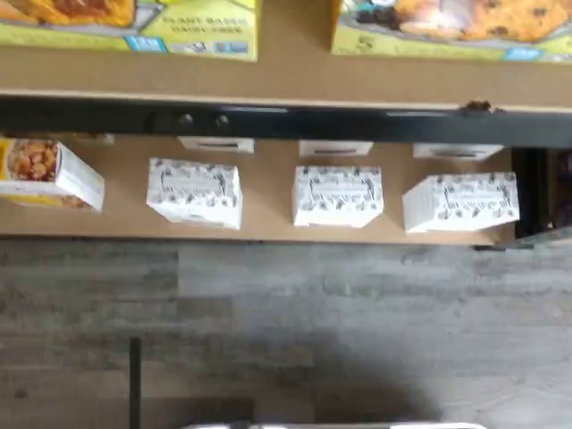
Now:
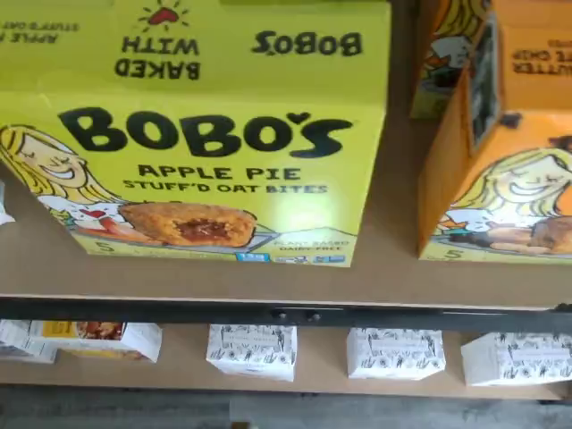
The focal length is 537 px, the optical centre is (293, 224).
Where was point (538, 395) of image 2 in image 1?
[473, 241]
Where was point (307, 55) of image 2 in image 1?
out of view
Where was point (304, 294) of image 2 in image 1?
[206, 89]
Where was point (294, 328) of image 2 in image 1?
[235, 172]
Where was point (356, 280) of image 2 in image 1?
[262, 74]
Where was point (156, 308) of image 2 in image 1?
[49, 108]
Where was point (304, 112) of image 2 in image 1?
out of view
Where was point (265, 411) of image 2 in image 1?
[214, 258]
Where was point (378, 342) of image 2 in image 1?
[319, 186]
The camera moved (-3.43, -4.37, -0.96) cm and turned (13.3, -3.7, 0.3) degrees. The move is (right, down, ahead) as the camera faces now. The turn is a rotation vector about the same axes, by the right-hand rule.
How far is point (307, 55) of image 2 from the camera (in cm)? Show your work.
In image 1: out of view, so can't triangulate
Depth ~ 18.4 cm
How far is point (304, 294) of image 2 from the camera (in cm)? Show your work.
In image 1: (206, 89)
Lens distortion: small
Without the rotation = (206, 89) rotated by (-13.3, 3.7, -0.3) degrees = (243, 217)
Disparity in y = 217 - 294 = -77 px
Pixels from centre = 217 - 224 = -7 px
Depth = (focal length * move down - pixels from centre * move ahead) / disparity = (537 * (-4.37) - (-7) * (-0.96)) / (-77) = (-2346.69 - 6.72) / (-77) = -2353.41 / (-77) = 30.6 cm
